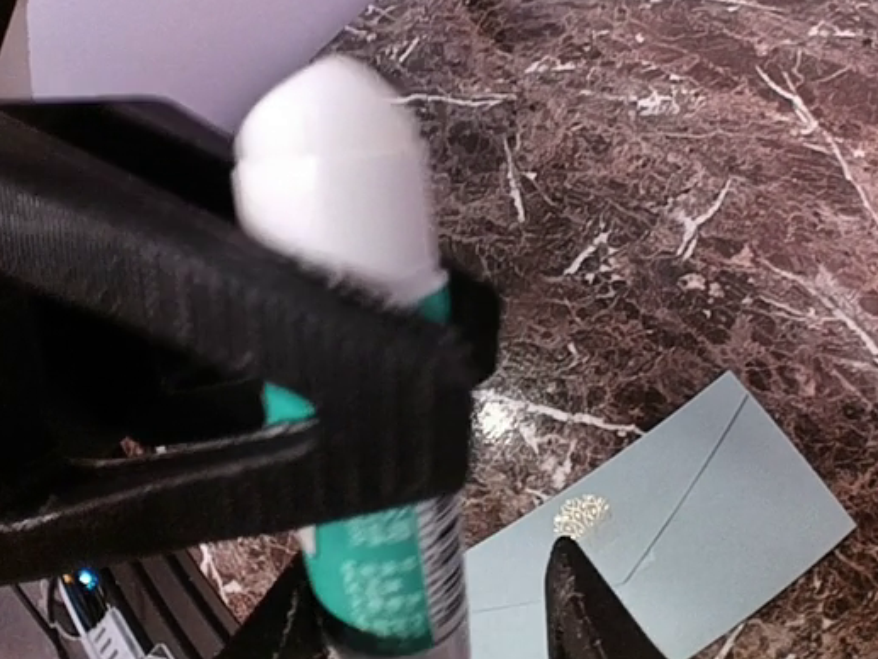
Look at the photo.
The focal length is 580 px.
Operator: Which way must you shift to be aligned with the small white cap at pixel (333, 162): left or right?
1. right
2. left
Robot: 2
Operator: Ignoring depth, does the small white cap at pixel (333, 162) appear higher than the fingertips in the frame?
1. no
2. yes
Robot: 2
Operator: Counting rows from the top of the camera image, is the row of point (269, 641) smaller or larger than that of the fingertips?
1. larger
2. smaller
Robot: 1
